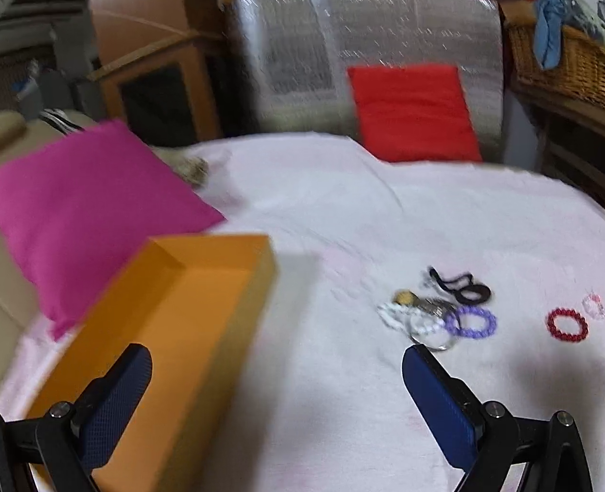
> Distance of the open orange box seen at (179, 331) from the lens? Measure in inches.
11.1 in
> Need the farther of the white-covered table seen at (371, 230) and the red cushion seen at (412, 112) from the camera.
The red cushion
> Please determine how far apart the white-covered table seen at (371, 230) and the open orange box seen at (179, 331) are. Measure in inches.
11.7 in
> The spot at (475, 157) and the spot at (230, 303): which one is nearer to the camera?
The spot at (230, 303)
